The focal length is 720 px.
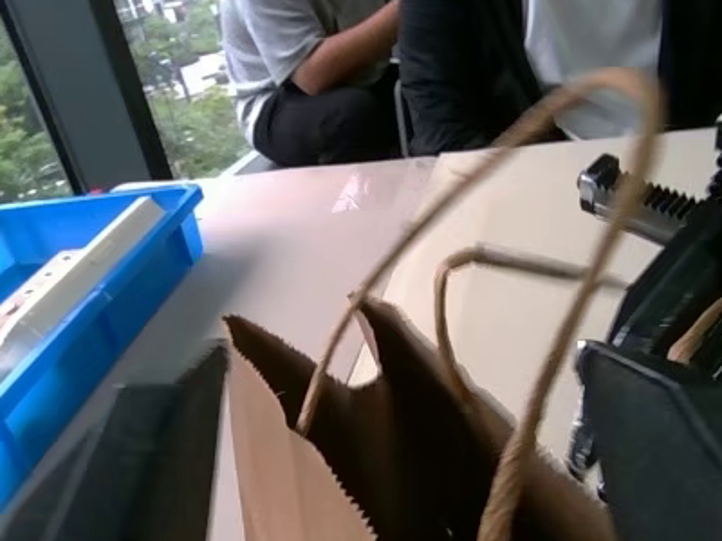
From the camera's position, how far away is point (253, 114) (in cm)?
110.5

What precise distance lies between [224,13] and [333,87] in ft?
0.64

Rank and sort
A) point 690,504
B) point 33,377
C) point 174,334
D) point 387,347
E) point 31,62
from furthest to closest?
point 31,62
point 174,334
point 33,377
point 387,347
point 690,504

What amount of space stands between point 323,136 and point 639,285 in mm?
916

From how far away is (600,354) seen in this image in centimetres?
10.2

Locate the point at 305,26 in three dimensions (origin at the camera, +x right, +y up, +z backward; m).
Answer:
(-0.079, 0.349, -1.050)

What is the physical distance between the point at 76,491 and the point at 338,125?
1004mm

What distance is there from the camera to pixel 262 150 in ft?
3.69

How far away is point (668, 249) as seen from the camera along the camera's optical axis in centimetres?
16.6

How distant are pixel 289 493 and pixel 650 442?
0.327 feet

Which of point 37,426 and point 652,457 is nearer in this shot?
point 652,457

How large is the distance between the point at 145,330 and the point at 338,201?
0.805 feet

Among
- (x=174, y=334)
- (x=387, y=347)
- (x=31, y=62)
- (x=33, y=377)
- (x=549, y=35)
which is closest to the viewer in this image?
(x=387, y=347)

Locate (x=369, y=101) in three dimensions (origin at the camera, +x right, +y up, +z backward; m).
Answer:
(0.011, 0.239, -1.042)

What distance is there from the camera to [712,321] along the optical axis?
5.91 inches

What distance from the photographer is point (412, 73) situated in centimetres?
92.3

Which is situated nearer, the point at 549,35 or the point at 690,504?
the point at 690,504

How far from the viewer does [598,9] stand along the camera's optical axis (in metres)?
0.89

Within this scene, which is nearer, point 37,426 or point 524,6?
point 37,426

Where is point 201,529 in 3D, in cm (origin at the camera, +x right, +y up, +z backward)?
(-2.0, -3.2, -8.5)

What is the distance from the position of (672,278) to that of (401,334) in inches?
2.94

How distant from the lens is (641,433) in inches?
3.36

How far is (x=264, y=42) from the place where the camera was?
41.42 inches
